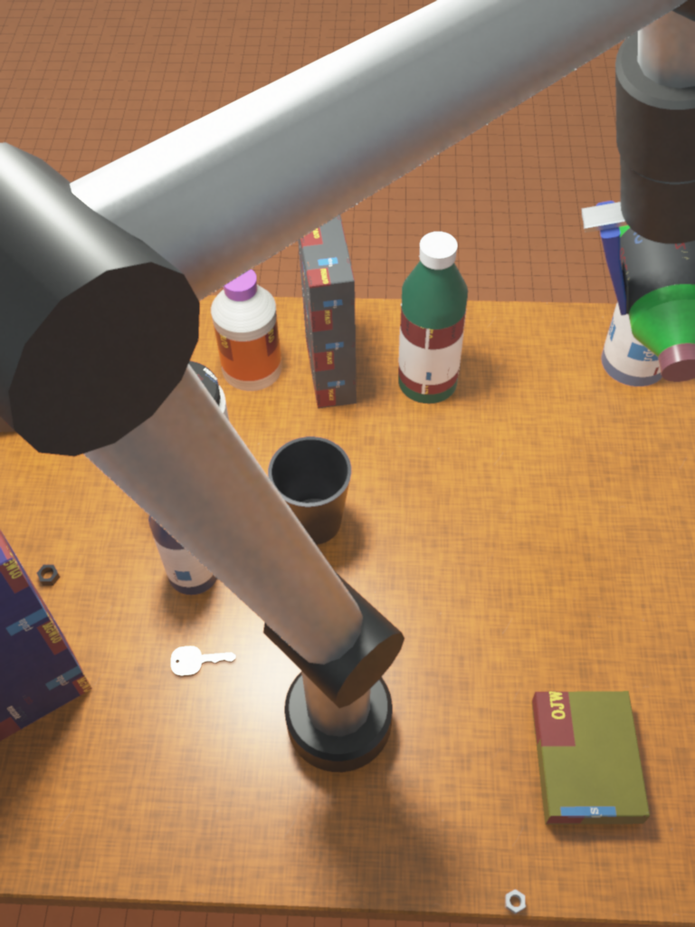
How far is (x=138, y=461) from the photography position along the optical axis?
1.090 feet

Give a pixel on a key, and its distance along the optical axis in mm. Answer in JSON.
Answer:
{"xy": [195, 660], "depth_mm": 803}

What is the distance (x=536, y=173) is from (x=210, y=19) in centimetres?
90.2

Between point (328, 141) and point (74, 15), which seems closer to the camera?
point (328, 141)

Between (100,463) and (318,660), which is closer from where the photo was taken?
(100,463)

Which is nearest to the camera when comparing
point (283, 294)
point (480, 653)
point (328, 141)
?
point (328, 141)

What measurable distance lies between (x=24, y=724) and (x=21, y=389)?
0.592 m

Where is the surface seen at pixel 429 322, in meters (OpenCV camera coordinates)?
(0.070, -0.120, 0.855)

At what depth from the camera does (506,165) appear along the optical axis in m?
2.051

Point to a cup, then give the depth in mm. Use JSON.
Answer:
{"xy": [313, 482], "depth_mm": 870}

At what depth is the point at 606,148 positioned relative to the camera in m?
2.076

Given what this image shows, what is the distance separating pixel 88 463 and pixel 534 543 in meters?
0.409

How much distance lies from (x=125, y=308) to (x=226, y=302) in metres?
0.635

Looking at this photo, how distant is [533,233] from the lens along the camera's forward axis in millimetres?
1939

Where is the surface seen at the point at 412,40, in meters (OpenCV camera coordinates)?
(0.022, -0.145, 0.342)

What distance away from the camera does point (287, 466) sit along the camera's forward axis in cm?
84.2

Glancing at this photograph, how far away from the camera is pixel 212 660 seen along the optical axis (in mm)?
803

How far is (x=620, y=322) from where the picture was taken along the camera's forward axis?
91.1 centimetres

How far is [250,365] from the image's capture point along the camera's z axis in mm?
929
